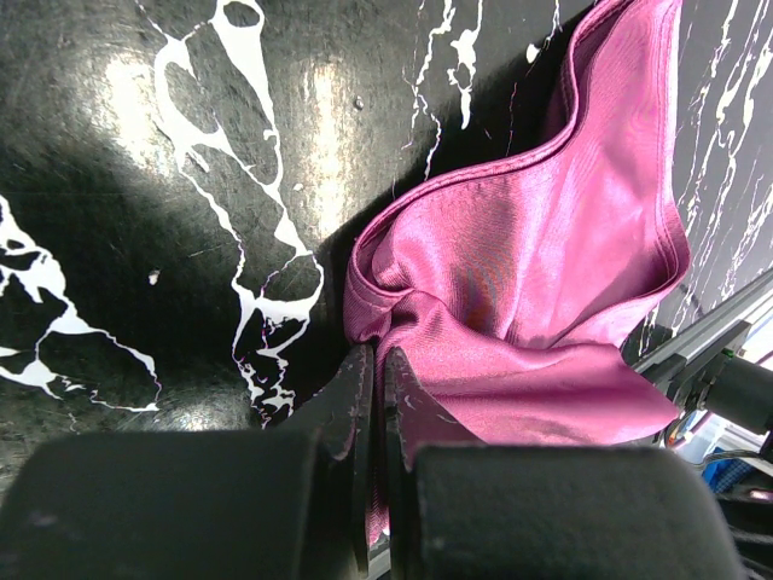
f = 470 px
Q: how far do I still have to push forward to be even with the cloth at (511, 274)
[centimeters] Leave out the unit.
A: 3.5
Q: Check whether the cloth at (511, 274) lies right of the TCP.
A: yes
